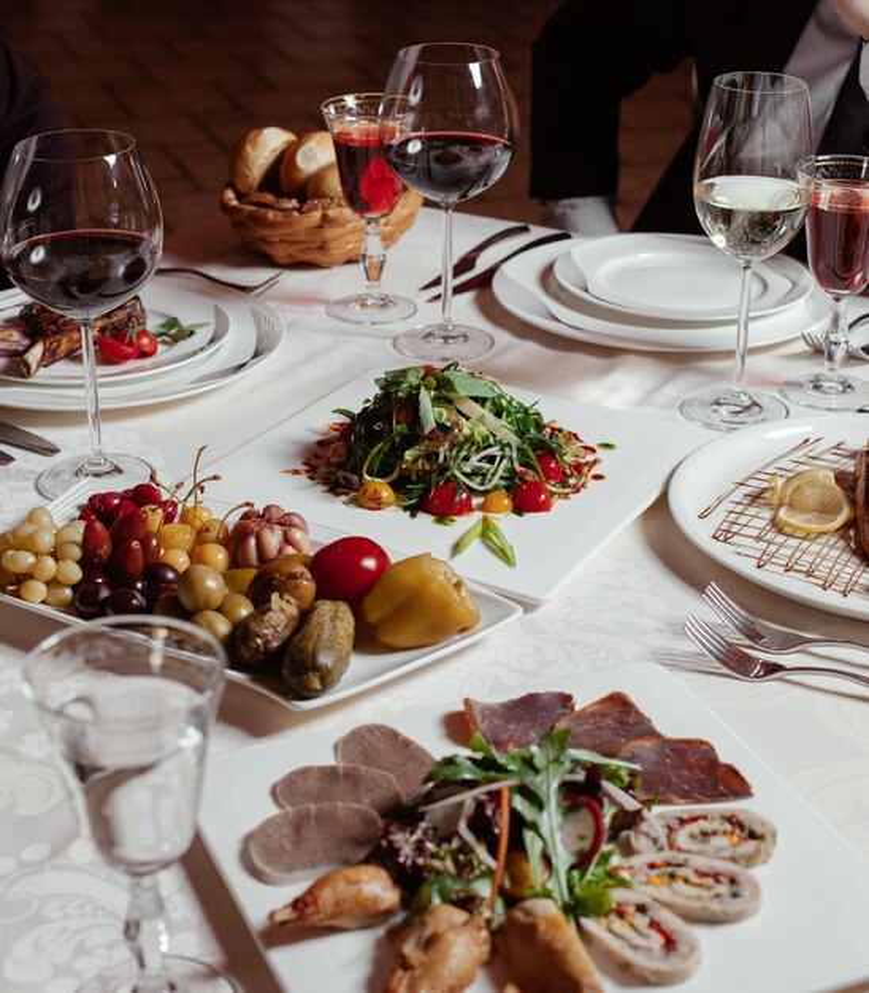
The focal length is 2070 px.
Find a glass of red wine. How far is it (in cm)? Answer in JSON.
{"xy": [447, 157], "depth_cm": 142.2}
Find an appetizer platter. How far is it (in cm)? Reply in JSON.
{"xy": [449, 476], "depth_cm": 124.1}
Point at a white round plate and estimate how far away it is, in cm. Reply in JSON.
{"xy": [635, 330], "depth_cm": 146.1}
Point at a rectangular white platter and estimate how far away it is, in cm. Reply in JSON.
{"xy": [528, 532], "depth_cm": 120.9}
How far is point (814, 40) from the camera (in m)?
1.876
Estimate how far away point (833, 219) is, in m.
1.323
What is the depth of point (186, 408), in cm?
138.1
